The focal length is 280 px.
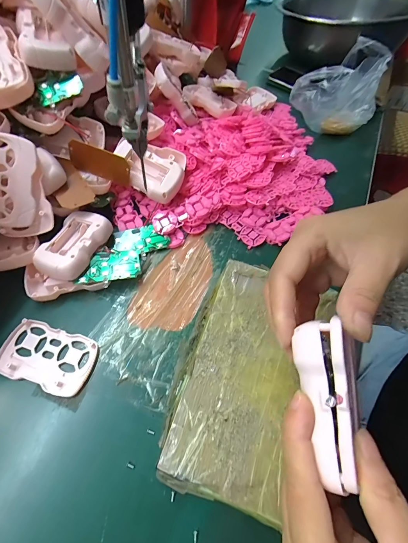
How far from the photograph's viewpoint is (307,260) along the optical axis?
0.182 m

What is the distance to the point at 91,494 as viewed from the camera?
0.207m

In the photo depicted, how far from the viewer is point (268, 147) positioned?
39.9cm

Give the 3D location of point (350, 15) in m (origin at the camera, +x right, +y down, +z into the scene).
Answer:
(0.372, -0.654, 0.727)

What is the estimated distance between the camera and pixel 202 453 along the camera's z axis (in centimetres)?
20.8

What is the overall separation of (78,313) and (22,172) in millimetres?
154

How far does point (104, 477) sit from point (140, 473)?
1.11 inches

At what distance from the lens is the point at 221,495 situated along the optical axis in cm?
19.6

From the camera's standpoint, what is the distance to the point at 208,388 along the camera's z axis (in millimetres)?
234

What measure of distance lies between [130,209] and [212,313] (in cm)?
18.0

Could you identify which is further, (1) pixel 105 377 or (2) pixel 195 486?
(1) pixel 105 377

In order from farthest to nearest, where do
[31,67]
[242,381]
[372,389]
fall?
[372,389], [31,67], [242,381]

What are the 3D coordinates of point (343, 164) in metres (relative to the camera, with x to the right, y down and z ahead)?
(0.222, -0.172, 0.457)

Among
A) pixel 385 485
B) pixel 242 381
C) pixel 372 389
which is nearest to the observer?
pixel 385 485

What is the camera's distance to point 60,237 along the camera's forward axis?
0.975ft

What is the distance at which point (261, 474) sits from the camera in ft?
0.672

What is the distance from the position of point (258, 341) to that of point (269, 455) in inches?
3.48

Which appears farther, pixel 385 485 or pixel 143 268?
pixel 143 268

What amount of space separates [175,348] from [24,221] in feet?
0.668

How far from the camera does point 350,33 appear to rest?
0.546 meters

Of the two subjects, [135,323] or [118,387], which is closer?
[118,387]

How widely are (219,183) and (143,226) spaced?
0.389 ft

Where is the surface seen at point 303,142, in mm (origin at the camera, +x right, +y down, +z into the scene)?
(162, -213, 466)
